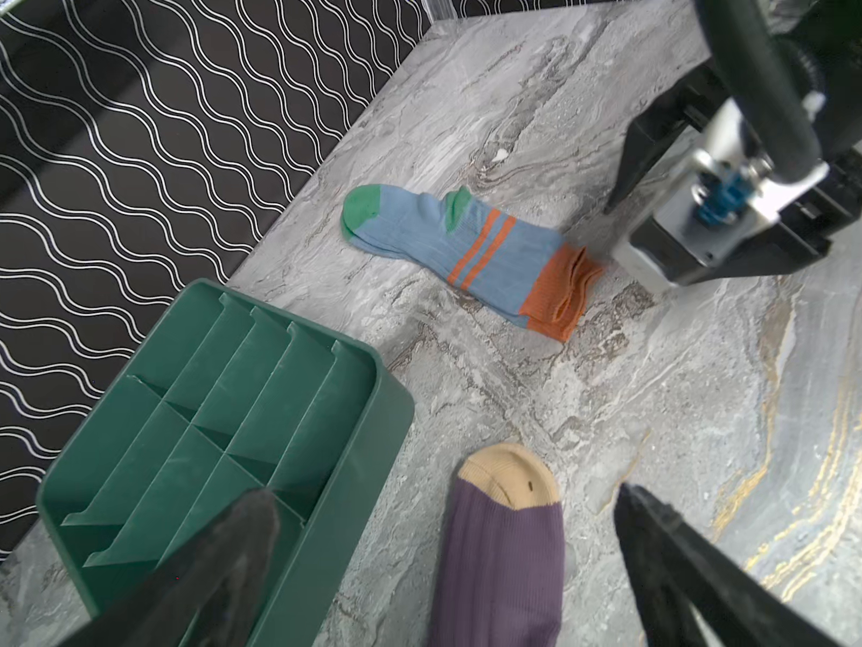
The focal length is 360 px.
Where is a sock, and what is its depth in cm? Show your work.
Position in the image: (499, 578)
Edges: (444, 543), (564, 550)
Size in pixels = √((564 − 444)² + (550 − 543)²) = 120 px
True size ≈ 8.3 cm
Distance from the camera = focal length × true size / size in pixels = 360 × 8.3 / 120 = 24.9 cm
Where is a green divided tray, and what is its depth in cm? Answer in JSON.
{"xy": [269, 410], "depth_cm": 32.5}
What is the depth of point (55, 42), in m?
0.382
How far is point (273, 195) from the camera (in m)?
0.594
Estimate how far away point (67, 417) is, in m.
0.474
